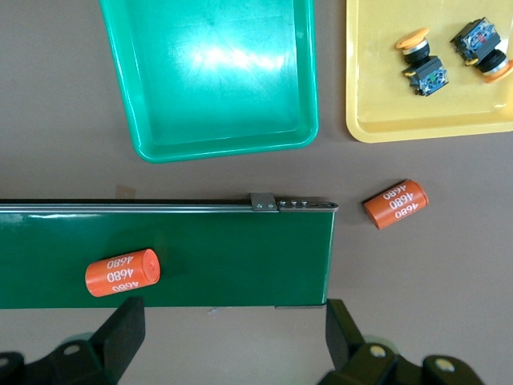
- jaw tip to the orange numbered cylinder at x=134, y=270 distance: 27.6 cm
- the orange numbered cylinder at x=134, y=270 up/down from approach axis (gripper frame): down by 6.5 cm
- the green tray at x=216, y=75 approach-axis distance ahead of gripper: 27.4 cm
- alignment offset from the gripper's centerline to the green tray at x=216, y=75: left by 4.2 cm; up by 18.7 cm
